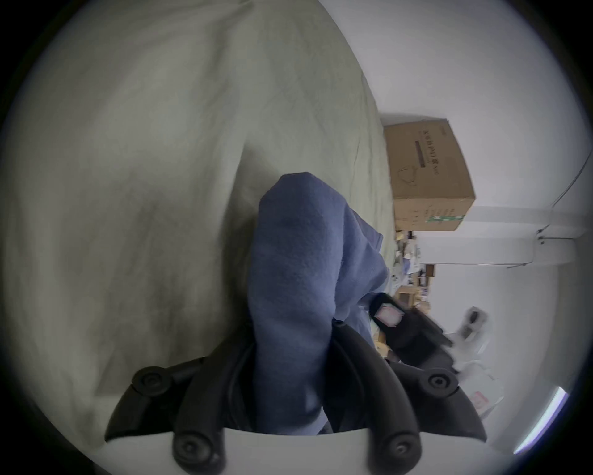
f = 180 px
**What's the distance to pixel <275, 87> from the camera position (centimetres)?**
Its depth is about 9.9 centimetres.

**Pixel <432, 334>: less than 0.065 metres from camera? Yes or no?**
No

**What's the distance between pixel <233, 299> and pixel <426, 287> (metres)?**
About 3.488 metres.

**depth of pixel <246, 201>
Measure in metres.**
0.088 metres.

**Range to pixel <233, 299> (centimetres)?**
Pixel <233, 299> sits about 8.3 centimetres away.

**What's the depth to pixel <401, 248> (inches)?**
48.2 inches or so.

